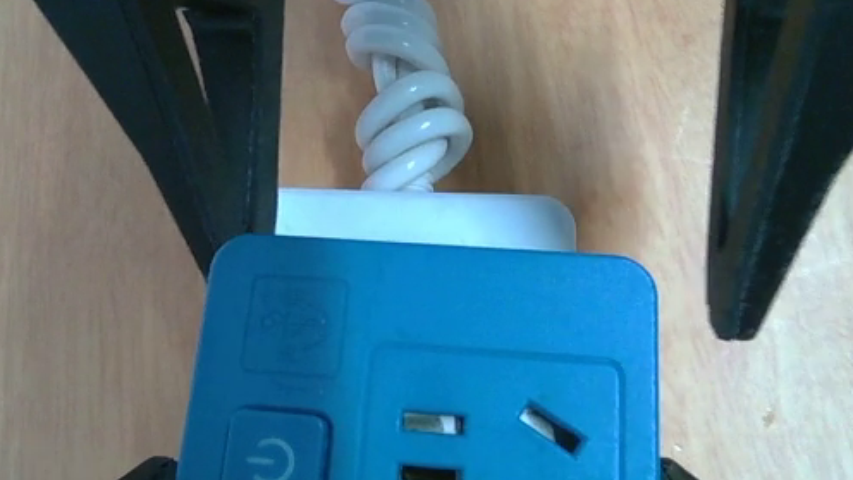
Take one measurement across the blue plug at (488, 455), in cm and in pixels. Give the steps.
Physical size: about 5.8 cm
Opposite edges: (181, 455), (657, 455)
Size in the image = 657 - 181 = 476 px
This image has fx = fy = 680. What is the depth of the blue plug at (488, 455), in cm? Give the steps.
Distance from the camera = focal length * physical size / size in the image = 680 * 5.8 / 476 = 8.3 cm
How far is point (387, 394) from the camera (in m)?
0.083
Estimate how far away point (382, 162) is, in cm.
15.9
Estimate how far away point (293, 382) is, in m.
0.085
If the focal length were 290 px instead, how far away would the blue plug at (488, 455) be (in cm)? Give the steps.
Distance from the camera = focal length * physical size / size in the image = 290 * 5.8 / 476 = 3.5 cm
